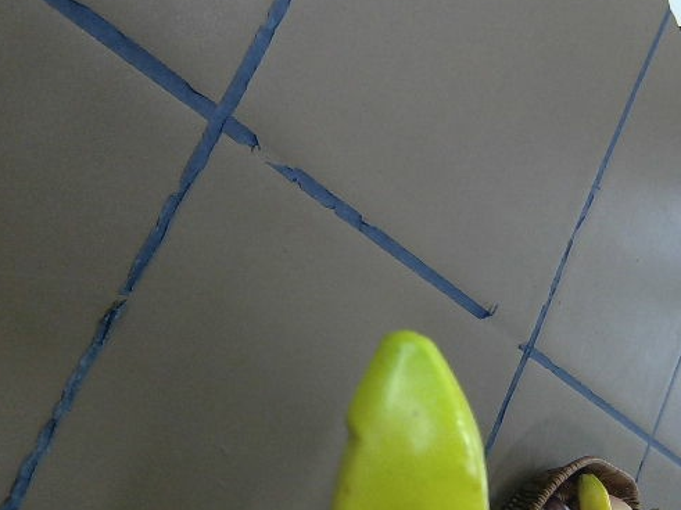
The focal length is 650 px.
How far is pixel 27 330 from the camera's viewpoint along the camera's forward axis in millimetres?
298

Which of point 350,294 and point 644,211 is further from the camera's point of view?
point 644,211

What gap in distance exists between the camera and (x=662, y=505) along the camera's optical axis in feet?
3.175

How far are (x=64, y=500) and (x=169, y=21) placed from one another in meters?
0.244

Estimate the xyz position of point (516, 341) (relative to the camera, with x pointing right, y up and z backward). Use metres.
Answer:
(0.162, -0.079, -0.592)

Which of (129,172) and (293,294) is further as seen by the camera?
(293,294)

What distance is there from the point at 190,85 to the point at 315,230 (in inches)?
4.75

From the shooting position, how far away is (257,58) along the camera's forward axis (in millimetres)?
351

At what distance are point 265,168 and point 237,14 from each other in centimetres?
8.4

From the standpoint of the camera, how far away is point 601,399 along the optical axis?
74.2 centimetres

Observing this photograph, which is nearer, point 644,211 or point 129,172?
point 129,172

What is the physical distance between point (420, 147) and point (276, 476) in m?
0.243

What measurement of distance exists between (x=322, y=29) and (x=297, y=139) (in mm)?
66

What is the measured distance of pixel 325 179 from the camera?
1.316 ft

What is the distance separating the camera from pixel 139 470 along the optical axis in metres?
0.353

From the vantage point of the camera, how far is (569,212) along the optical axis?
2.010ft

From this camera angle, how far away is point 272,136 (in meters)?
0.368

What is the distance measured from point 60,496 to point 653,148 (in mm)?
667

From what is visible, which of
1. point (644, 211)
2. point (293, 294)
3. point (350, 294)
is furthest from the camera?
point (644, 211)

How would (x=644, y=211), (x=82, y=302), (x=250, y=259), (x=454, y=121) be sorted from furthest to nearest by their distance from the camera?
1. (x=644, y=211)
2. (x=454, y=121)
3. (x=250, y=259)
4. (x=82, y=302)

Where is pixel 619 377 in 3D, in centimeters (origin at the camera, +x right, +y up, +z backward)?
(33.0, -14.5, -76.4)

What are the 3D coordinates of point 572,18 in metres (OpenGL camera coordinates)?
(0.201, 0.205, -0.552)

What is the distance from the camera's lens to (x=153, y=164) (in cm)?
32.3
